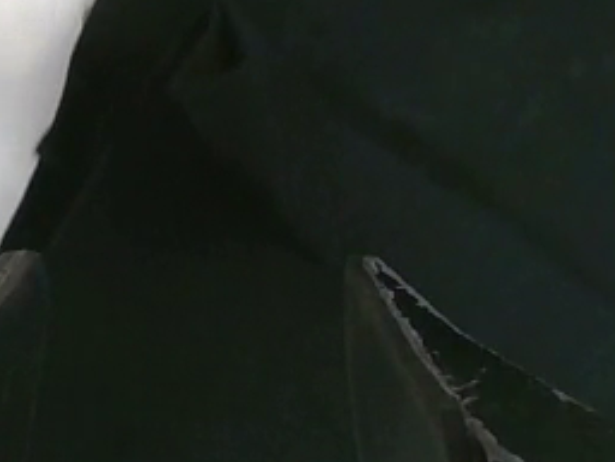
1. How far from the camera would you say point column 611, row 6 is? Tell me briefly.
Measured from the camera, point column 611, row 6 is 21.0 cm away.
2. How far from the camera would you say point column 123, row 198 is? Tell me briefly.
The z-distance from the camera to point column 123, row 198 is 19.6 cm.
3. Report the point-to-point distance between point column 380, row 83 and point column 339, row 167. Tell me briefly.
distance from point column 380, row 83 to point column 339, row 167 is roughly 2.0 cm
4. How far does point column 339, row 167 lie from the point of view of this shot? Tell me briefly.
From the lens, point column 339, row 167 is about 20.5 cm away.
5. Work out how far point column 183, row 330 is from the camera's viewpoint. Tell me briefly.
The camera sees point column 183, row 330 at a depth of 20.7 cm.
6. Roughly how far is point column 123, row 198 from point column 246, row 311 in the actual scene? Tell me briefly.
Taking depth into account, point column 123, row 198 and point column 246, row 311 are 3.7 cm apart.
7. What's the range from the camera to point column 330, row 152? Tell me briefly.
From the lens, point column 330, row 152 is about 20.4 cm away.
